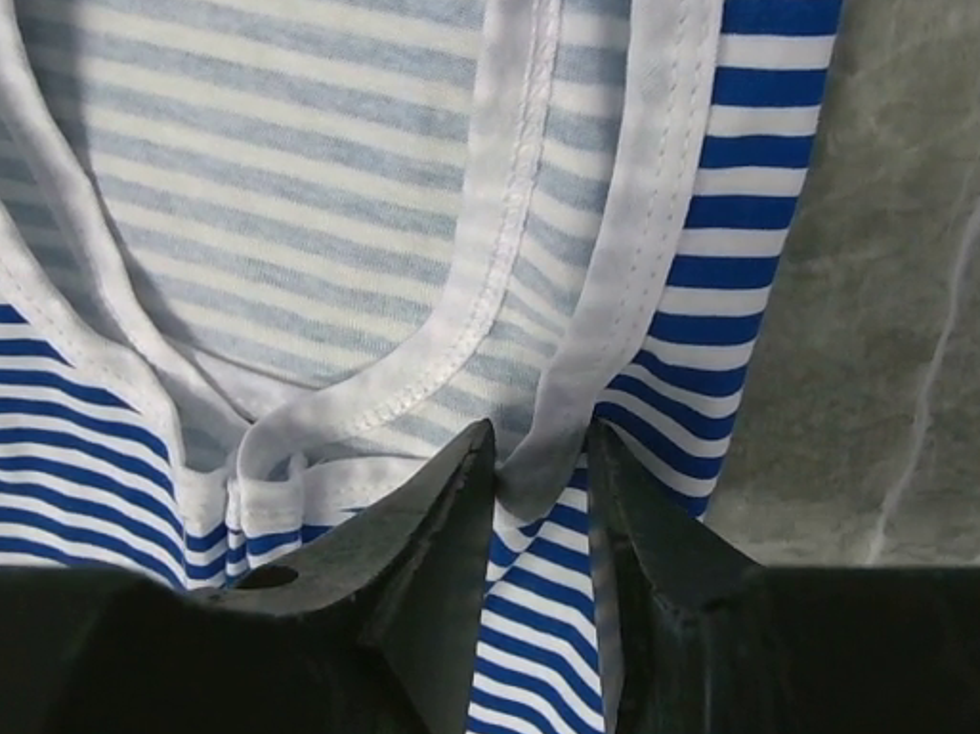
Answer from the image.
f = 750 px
* **forward distance from the jaw tips along the gripper's axis to the striped cloth at 56,473 (mm):** 14
